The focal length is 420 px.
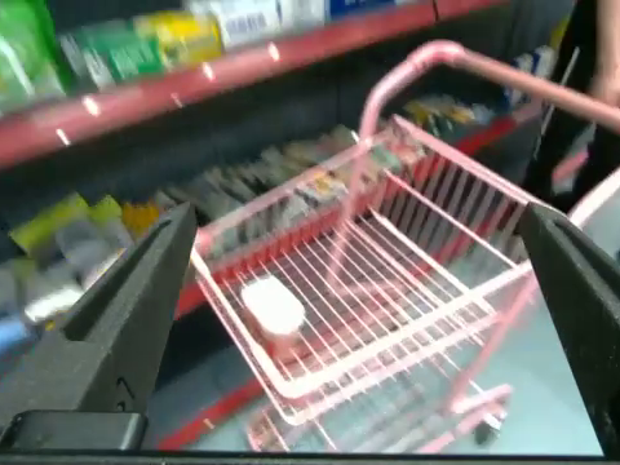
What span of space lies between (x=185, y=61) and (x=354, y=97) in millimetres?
696

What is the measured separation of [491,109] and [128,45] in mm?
1076

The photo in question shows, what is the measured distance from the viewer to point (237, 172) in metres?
1.07

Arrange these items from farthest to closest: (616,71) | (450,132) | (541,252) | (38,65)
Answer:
1. (450,132)
2. (616,71)
3. (38,65)
4. (541,252)

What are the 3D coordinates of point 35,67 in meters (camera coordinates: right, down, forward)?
(-0.344, -0.207, 0.533)

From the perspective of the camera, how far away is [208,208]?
0.96 meters

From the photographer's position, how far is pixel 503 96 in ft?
4.37

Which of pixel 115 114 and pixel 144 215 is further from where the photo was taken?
pixel 144 215

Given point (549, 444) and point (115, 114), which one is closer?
point (115, 114)

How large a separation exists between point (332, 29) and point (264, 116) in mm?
399

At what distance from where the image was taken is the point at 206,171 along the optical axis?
3.549 feet

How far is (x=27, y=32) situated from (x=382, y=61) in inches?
37.17

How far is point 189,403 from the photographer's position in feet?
3.64

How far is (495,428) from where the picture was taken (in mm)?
1059

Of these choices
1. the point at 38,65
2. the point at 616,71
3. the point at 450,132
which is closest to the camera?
the point at 38,65

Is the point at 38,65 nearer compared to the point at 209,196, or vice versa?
the point at 38,65

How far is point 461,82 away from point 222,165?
33.90 inches

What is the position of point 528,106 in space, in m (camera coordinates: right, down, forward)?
(0.701, -0.404, 1.325)

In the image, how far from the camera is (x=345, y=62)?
115.8 cm

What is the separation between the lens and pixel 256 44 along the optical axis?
69.0cm

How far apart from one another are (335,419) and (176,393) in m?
0.43

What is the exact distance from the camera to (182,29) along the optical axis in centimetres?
62.2

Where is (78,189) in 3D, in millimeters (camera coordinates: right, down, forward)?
(-509, -95, 935)
